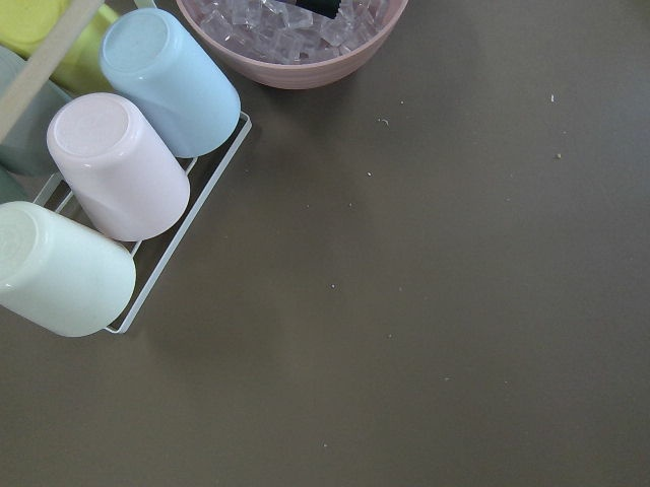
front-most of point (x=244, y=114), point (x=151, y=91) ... Point (x=151, y=91)
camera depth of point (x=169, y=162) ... 32.1 cm
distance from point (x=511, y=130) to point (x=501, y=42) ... 9.4 cm
